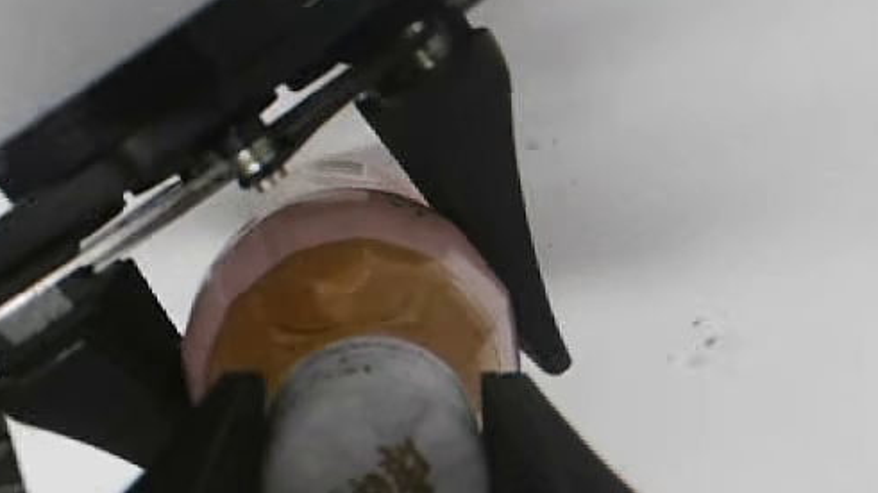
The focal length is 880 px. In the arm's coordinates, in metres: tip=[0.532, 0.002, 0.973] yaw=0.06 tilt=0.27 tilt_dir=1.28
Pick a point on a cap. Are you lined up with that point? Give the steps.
Cap: pixel (376, 474)
Going straight down, the gripper lands at: (377, 443)
Offset right in the picture ≈ -0.002 m
Offset up in the picture ≈ 0.003 m
Picture right, in the arm's axes = (cos(yaw), sin(yaw)) = (cos(0.06), sin(0.06)) = (0.998, 0.060)
Picture up, in the arm's axes = (-sin(yaw), cos(yaw)) = (-0.060, 0.998)
Move = offset right × picture right + offset up × picture up = -0.002 × (0.998, 0.060) + 0.003 × (-0.060, 0.998) = (-0.002, 0.003) m
New position = tip + move = (0.532, 0.002) + (-0.002, 0.003) = (0.530, 0.005) m
Length of the move = √((-0.002)² + 0.003²) = 0.004 m
Lined up (within 0.02 m)? 0.004 < 0.02, so yes
